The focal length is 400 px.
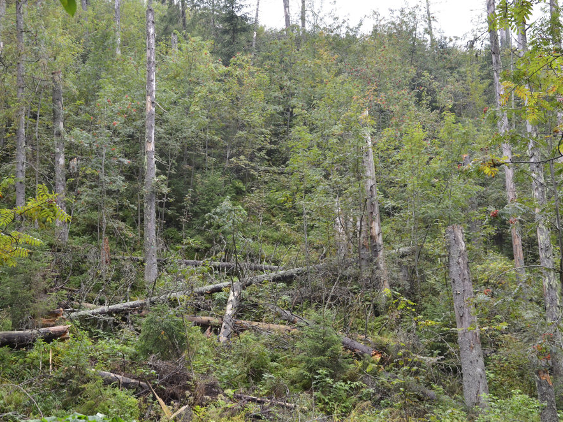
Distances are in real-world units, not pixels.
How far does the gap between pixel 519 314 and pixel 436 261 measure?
5.64 m

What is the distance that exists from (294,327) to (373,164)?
18.6ft

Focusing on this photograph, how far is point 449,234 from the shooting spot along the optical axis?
6.62 meters

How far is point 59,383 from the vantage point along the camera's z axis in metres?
5.26

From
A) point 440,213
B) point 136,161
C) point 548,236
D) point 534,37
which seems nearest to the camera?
point 534,37

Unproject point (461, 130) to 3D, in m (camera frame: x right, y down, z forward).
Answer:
(5.12, -2.29, 11.59)

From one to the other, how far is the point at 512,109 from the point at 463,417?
4.03 metres

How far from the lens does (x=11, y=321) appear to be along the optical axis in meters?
6.72

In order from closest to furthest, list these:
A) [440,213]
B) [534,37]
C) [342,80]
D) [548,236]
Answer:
[534,37] → [548,236] → [440,213] → [342,80]

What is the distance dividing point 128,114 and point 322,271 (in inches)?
383

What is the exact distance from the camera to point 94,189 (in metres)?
12.4

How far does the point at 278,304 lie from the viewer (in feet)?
32.0

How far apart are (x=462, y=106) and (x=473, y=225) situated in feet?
35.0

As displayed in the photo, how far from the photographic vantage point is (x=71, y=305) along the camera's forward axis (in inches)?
355

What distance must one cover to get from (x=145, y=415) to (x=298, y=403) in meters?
2.04

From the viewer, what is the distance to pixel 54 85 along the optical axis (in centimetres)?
1282

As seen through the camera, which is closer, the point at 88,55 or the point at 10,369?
the point at 10,369

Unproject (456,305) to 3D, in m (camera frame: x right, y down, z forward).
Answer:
(2.74, 1.48, 6.40)

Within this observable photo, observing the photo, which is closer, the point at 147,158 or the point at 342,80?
the point at 147,158

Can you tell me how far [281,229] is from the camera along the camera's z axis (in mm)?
14115

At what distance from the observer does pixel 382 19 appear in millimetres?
25013

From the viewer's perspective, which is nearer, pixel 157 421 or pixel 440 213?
pixel 157 421

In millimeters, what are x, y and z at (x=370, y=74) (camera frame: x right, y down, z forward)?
(4610, -7133, 21138)
